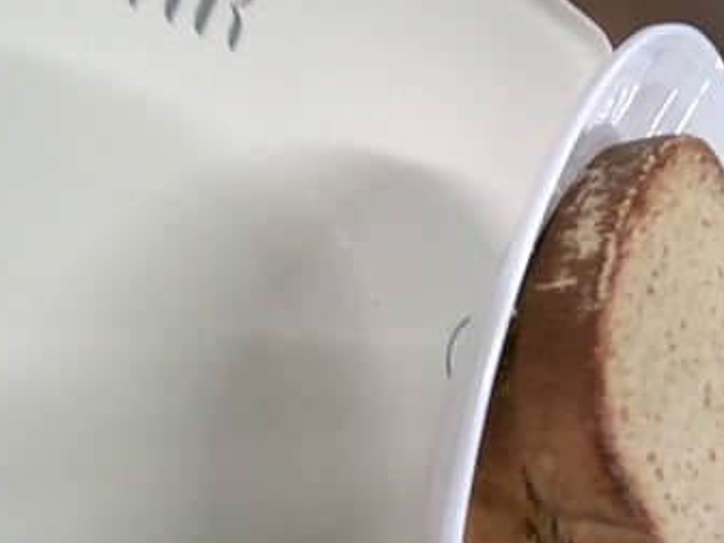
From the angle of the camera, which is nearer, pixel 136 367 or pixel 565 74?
pixel 136 367

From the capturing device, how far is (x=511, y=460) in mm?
158

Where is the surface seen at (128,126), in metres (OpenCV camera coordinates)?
(-0.061, -0.038, 0.238)

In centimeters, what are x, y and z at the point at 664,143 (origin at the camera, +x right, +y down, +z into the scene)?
(6.6, -2.8, 17.6)

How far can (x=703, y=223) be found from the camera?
0.182m

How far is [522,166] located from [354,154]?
11.2 centimetres

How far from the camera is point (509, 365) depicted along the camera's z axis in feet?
0.513

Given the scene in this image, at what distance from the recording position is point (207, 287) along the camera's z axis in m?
0.255

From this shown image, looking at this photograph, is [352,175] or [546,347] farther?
[352,175]

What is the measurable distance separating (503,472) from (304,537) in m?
0.137

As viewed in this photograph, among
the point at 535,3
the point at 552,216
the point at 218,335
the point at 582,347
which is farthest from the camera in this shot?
the point at 535,3

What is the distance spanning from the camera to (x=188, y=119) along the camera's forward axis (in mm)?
251

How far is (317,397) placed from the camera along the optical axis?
28.5 centimetres

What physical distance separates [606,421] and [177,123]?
0.518 ft

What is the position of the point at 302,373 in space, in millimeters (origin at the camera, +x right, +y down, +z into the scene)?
(-19, 34, 281)

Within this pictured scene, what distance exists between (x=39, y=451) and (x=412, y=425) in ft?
0.471

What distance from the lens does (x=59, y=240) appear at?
0.732 ft

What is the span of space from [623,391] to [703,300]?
0.147 ft

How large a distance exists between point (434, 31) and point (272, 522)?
0.640 feet

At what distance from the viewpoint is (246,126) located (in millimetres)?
267

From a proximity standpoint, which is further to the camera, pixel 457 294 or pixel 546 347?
pixel 457 294

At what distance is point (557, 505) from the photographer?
0.498 feet

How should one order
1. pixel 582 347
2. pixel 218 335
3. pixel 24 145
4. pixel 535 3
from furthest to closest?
pixel 535 3 > pixel 218 335 > pixel 24 145 > pixel 582 347
